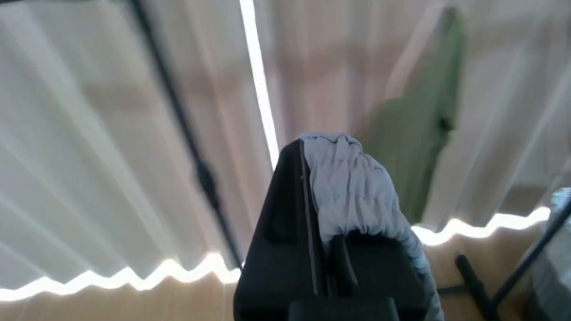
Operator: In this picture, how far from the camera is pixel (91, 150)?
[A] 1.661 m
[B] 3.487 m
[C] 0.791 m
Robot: C
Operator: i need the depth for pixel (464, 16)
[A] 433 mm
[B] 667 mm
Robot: B
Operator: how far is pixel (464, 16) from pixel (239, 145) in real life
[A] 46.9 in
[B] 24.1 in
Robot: B
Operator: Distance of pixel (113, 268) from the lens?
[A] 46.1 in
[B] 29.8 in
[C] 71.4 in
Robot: A
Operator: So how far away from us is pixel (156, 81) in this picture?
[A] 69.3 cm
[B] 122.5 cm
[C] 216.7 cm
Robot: A
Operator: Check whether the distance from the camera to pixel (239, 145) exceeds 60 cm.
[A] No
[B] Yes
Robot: B
